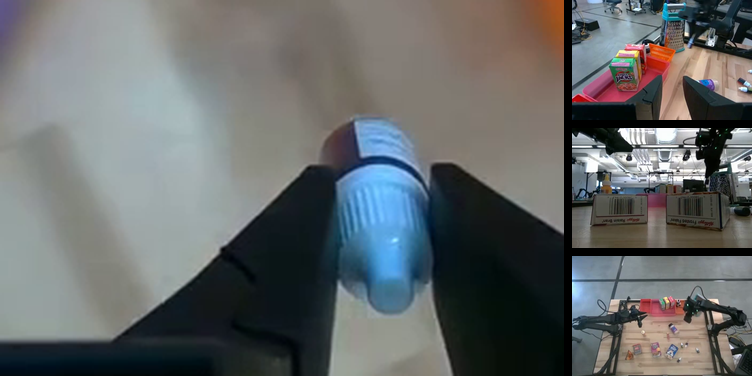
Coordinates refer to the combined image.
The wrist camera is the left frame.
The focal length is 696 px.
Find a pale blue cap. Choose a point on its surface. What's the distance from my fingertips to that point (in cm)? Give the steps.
Where the fingertips would meet: pixel (394, 203), depth ≈ 10.9 cm
Pale blue cap: pixel (379, 217), depth ≈ 9.9 cm
Forward = object depth - fingertip depth = 9.9 - 10.9 = -1.0 cm
Right of the fingertips ≈ -0.3 cm
Down from the fingertips ≈ 0.0 cm
Total distance = √(forward² + right² + down²) = √((-1.0)² + (-0.3)² + 0.0²) = 1.0 cm
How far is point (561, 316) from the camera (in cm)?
6.1
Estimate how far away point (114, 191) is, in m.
0.24
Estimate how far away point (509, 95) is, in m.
0.24
